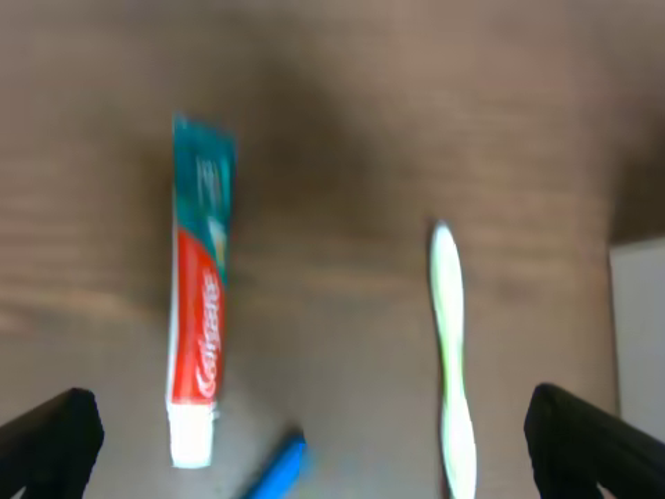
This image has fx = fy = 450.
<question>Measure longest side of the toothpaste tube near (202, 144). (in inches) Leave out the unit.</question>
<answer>5.8</answer>
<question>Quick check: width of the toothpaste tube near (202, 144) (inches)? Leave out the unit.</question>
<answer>0.8</answer>
